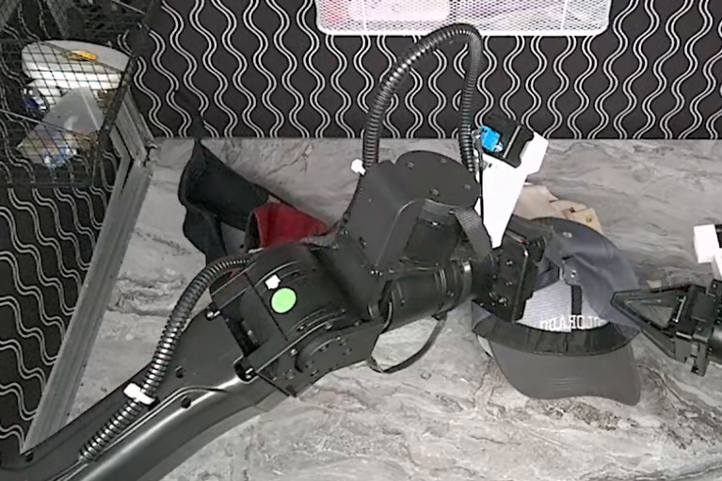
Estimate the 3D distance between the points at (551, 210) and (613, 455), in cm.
34.3
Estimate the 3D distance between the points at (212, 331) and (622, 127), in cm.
98.2
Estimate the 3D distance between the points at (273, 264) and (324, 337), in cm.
6.8
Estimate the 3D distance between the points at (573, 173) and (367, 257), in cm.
81.5
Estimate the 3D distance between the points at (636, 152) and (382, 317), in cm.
86.8
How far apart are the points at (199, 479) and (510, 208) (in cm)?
59.7
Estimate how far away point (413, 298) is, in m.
0.47
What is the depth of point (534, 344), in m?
0.80
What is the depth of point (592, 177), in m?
1.19
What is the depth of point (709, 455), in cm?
89.0
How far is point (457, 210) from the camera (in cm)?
42.4
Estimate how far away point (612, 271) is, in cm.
71.4
